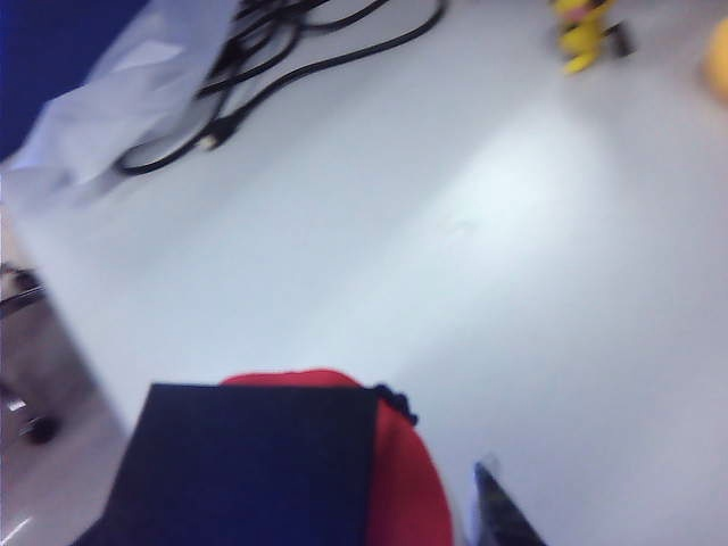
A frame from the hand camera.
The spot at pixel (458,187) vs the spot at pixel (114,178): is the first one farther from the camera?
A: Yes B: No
B
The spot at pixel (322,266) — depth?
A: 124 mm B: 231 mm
B
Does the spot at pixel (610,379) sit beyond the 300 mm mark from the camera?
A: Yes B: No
B
